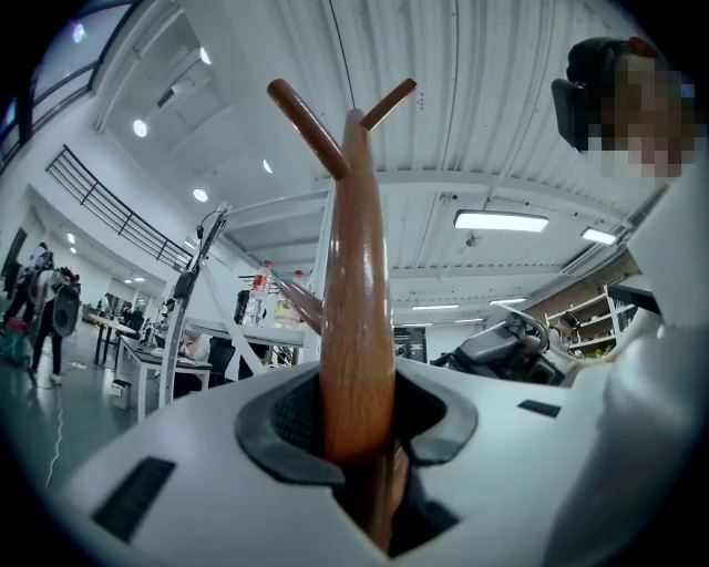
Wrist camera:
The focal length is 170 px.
1. What distance is the spot at pixel <314, 378> from the camera at in cm? Digits only.
8.5
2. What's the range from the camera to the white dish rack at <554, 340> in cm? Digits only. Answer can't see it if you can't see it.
can't see it
3. How far back from the lens is the spot at pixel <222, 197> in cm? Digits only.
162.3
4. Need the farther of the coat rack at <358, 277> and the spot at pixel <315, 253> from the camera. Answer can't see it if you can't see it.
spot at pixel <315, 253>
